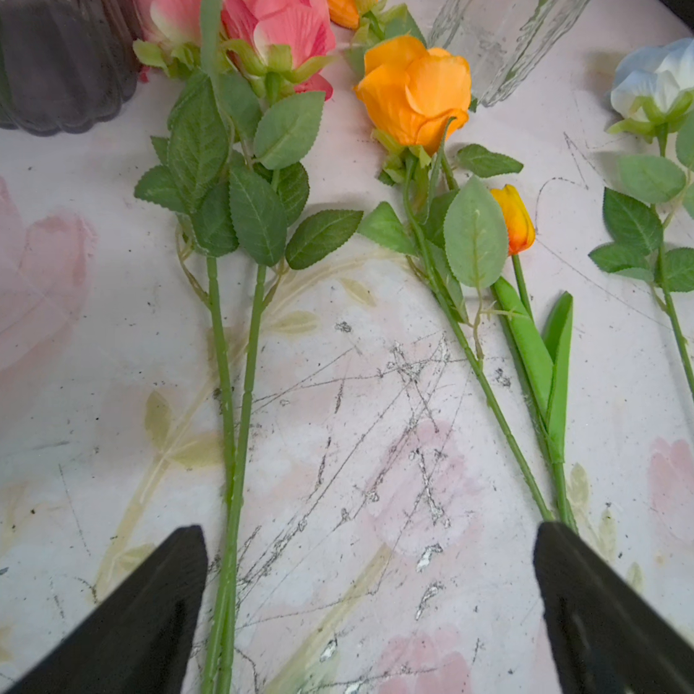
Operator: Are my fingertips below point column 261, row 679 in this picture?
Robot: No
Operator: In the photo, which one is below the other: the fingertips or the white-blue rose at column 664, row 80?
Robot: The fingertips
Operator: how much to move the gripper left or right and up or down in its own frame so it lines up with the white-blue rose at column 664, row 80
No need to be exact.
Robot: Right by 23 centimetres and up by 9 centimetres
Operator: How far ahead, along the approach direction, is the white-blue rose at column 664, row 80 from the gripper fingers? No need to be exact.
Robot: 31 centimetres
